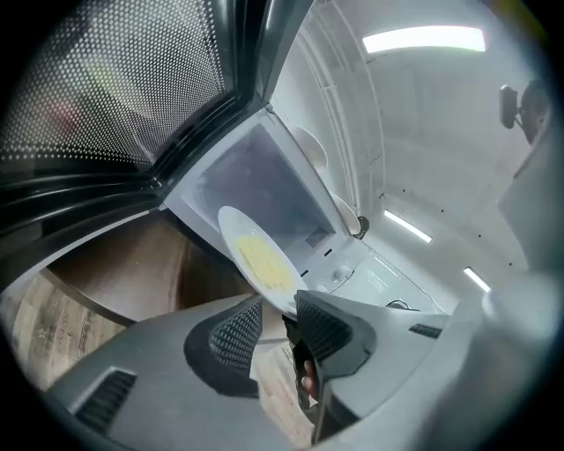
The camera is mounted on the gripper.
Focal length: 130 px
<question>Is the distance from the camera to the point at column 179, row 188 smaller than the distance from the camera to the point at column 399, row 254? (Y/N)</question>
<answer>Y</answer>
<question>which one closer to camera, the point at column 239, row 184 or the point at column 373, row 256?</question>
<answer>the point at column 239, row 184</answer>
<question>Which of the point at column 368, row 147 or the point at column 324, row 209 is the shorter distance from the camera?</question>
<answer>the point at column 324, row 209</answer>
<question>I want to know how far the point at column 356, row 141 is from the camera.</question>
<answer>2.22 m</answer>
